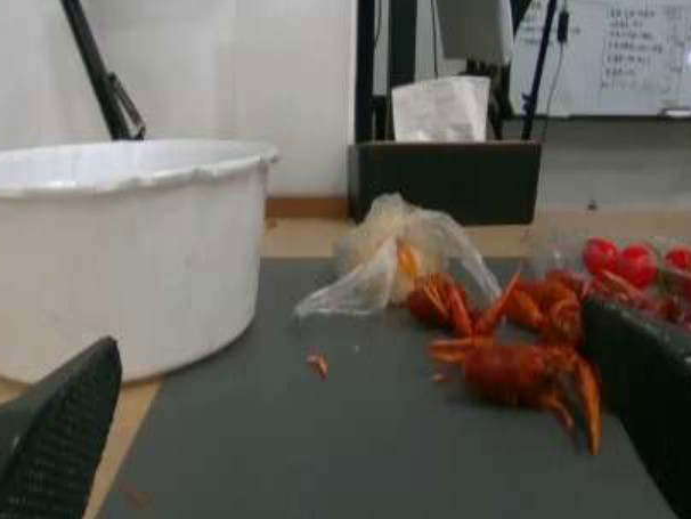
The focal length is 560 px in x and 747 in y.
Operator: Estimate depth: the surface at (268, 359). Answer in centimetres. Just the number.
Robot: 33.9
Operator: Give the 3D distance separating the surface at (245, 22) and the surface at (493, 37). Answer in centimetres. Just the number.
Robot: 77.8
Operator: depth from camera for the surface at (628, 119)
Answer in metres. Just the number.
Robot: 2.595
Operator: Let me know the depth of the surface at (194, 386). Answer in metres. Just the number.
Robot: 0.308
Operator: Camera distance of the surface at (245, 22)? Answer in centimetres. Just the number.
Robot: 69.1
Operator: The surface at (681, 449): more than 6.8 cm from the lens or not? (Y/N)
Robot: Y
